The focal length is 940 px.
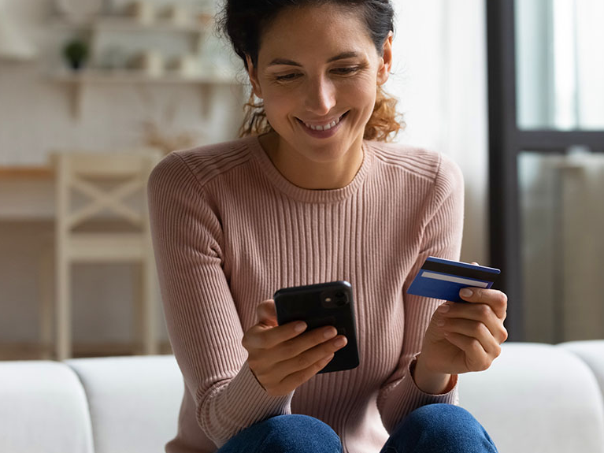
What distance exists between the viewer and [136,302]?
4.95 m

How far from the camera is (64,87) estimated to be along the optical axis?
516 centimetres

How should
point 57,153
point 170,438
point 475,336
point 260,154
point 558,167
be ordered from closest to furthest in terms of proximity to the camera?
point 475,336
point 260,154
point 170,438
point 558,167
point 57,153

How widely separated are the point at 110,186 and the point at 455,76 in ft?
6.64

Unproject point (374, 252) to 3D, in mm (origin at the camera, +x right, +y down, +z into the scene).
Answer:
(98, 35, 1276)

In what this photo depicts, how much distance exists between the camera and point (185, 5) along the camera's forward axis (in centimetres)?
520

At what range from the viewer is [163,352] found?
4761 millimetres

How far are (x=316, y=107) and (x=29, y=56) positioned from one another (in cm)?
424

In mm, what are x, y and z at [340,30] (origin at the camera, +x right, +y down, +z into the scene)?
(47, -239, 1143)

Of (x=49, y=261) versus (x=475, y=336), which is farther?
(x=49, y=261)

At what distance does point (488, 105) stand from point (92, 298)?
2.90m

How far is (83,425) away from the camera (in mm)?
1485

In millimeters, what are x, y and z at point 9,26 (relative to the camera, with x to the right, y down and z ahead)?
(-1520, -1039, 4946)

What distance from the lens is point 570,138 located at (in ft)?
9.42

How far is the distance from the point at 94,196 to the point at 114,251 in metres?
0.25

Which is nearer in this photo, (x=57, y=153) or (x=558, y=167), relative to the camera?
(x=558, y=167)

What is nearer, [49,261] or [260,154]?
[260,154]

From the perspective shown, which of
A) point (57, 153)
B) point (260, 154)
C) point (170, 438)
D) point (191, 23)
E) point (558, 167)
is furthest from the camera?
point (191, 23)

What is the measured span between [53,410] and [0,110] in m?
3.94

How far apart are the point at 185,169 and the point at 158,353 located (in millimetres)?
3405

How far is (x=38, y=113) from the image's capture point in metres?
5.14

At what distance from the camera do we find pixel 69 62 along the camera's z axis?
5.05m

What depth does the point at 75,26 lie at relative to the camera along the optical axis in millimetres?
5093
